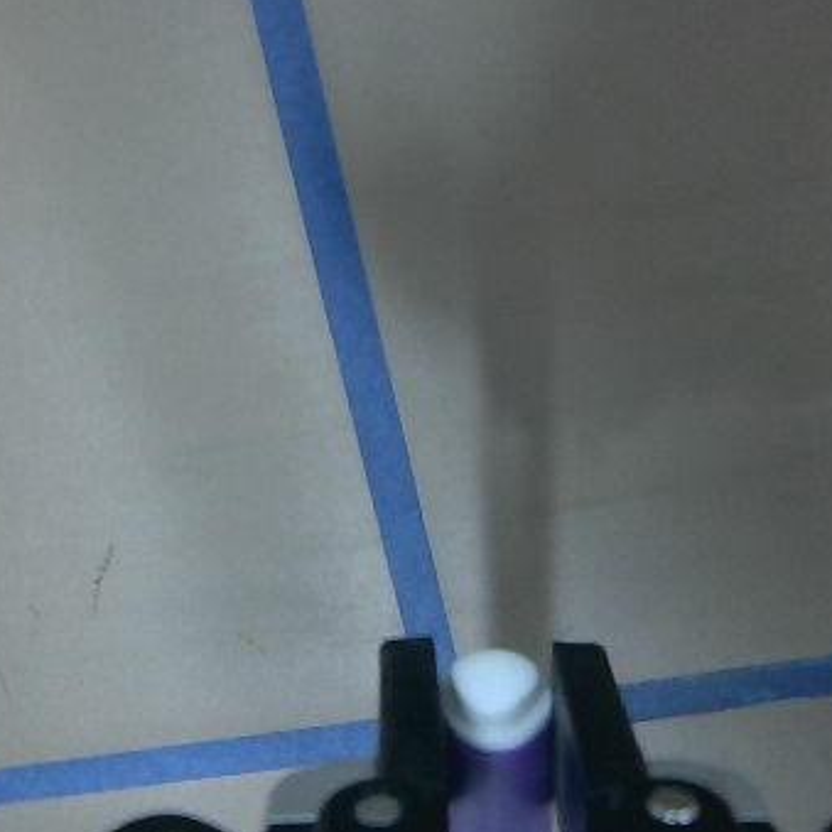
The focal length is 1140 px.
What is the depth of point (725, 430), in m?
0.238
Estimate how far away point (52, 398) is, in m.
0.247
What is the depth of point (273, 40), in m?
0.224
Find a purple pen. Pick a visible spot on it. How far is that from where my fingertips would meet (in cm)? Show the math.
Where the fingertips would meet: at (492, 712), depth ≈ 16.0 cm
Purple pen: at (499, 693), depth ≈ 14.1 cm
Ahead = object depth - fingertip depth = 14.1 - 16.0 = -1.9 cm
Right of the fingertips ≈ -0.1 cm
Down from the fingertips ≈ -0.9 cm
Total distance = √(ahead² + right² + down²) = √((-1.9)² + (-0.1)² + (-0.9)²) = 2.1 cm
